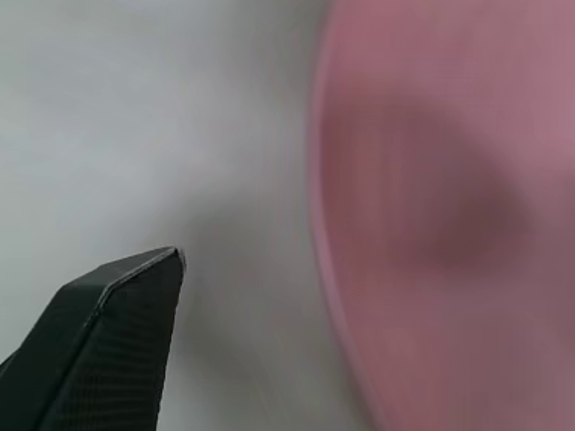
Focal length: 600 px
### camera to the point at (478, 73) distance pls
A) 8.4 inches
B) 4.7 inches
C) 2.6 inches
B

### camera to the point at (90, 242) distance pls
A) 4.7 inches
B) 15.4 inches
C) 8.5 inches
A

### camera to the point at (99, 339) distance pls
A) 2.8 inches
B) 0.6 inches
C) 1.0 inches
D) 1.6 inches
A

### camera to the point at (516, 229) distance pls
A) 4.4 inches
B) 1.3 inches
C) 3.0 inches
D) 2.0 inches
A

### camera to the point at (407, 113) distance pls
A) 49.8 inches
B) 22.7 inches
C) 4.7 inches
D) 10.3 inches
C

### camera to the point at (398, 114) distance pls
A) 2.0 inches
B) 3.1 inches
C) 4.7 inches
C

